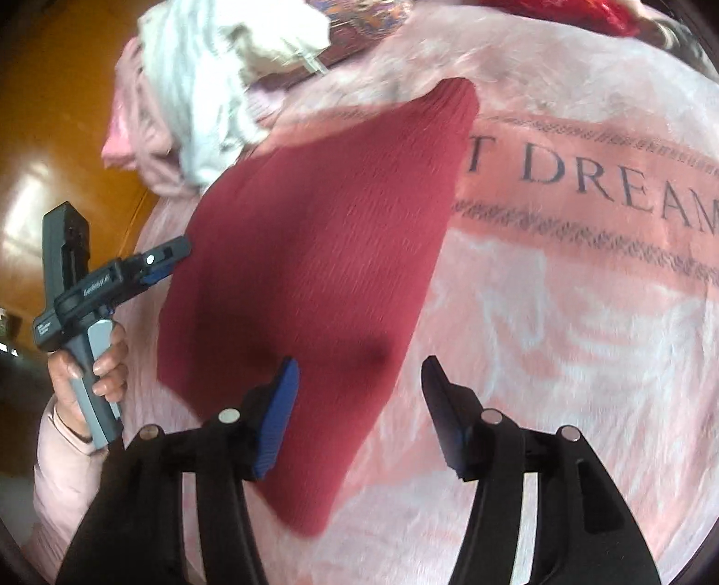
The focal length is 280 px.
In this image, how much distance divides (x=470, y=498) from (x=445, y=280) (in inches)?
5.60

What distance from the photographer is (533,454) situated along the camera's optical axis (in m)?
0.063

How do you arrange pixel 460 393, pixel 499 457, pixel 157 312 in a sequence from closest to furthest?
1. pixel 499 457
2. pixel 460 393
3. pixel 157 312

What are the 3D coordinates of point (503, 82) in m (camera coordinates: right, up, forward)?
(0.152, 0.221, 0.208)

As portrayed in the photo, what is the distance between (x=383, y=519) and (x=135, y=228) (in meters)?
1.783

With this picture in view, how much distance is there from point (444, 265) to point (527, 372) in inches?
3.50

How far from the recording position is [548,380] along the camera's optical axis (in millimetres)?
130

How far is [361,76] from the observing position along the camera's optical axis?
12.53 inches

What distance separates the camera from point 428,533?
12.6 cm

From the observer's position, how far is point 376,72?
1.005 ft

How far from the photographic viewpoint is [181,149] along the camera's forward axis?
404 mm

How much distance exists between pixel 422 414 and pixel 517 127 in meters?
0.239

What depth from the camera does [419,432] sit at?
155 millimetres

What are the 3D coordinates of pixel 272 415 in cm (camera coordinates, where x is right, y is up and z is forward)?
(-2.9, -4.1, 8.6)

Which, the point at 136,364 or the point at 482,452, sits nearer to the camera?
the point at 482,452

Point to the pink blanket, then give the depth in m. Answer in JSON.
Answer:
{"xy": [589, 314], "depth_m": 0.127}

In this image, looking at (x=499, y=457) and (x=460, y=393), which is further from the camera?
(x=460, y=393)

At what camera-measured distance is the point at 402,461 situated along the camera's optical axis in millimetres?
152
